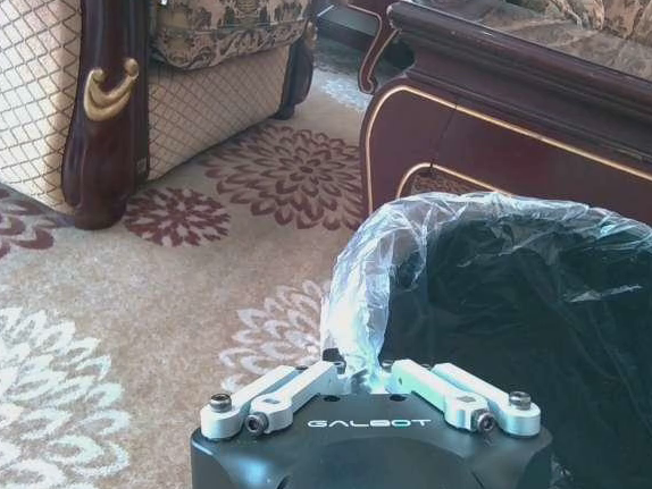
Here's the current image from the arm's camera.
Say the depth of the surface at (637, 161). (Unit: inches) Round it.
about 22 inches
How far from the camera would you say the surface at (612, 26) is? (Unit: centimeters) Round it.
about 188 centimeters
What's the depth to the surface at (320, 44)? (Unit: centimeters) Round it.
about 246 centimeters
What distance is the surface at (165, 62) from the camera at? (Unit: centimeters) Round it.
about 82 centimeters
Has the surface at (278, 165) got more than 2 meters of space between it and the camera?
no
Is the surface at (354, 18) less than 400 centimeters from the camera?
yes
